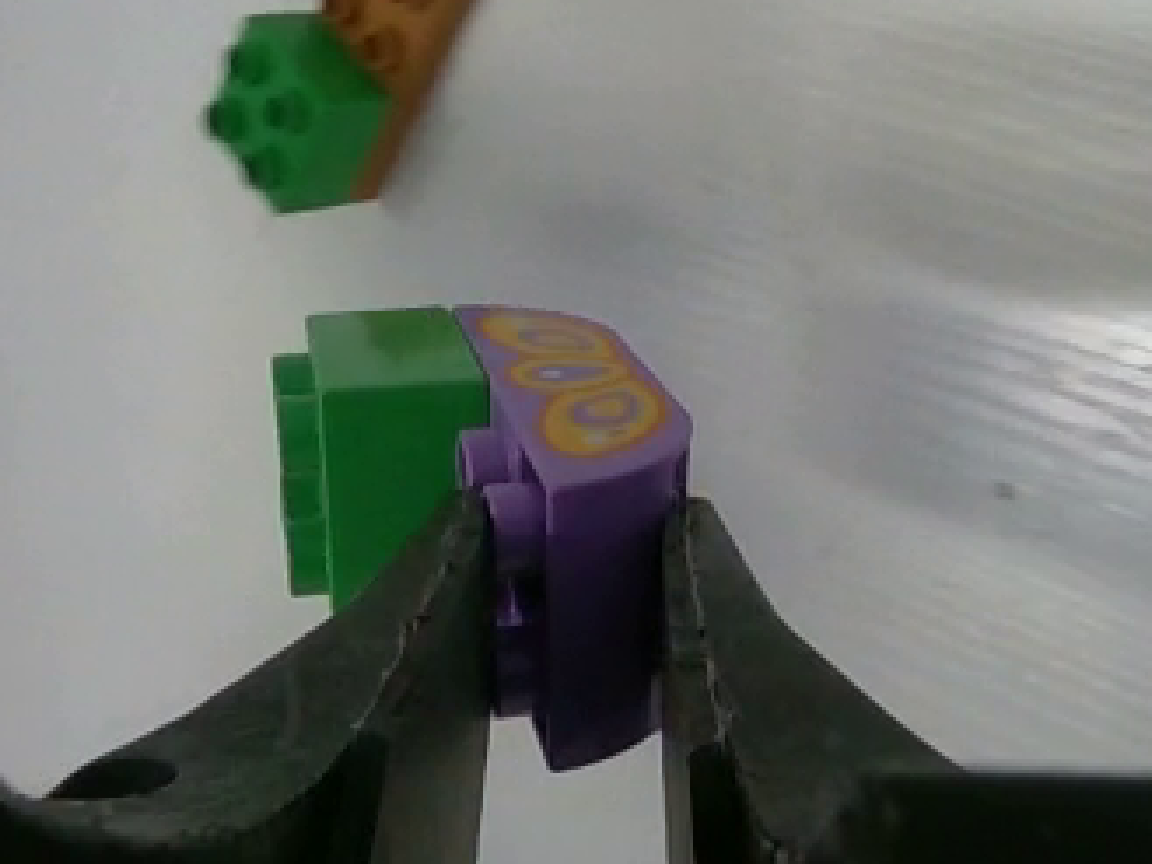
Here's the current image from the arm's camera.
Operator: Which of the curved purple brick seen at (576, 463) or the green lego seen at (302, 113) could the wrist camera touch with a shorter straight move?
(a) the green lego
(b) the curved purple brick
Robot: b
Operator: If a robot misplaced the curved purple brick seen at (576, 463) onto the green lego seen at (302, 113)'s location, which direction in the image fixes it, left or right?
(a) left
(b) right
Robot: b
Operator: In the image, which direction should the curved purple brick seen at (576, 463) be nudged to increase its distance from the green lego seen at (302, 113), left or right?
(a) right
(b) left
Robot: a
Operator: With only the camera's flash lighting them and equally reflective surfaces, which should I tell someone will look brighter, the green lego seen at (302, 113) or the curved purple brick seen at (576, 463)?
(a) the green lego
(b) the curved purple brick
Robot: b
